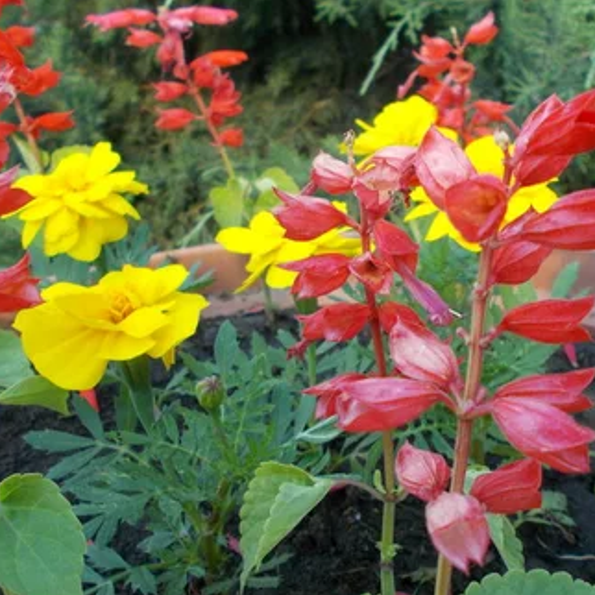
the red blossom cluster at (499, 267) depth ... 41.5 cm
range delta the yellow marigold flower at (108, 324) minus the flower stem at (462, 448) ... 12.0 cm
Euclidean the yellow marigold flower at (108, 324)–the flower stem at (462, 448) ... 17.6 cm
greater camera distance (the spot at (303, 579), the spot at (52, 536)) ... the spot at (303, 579)
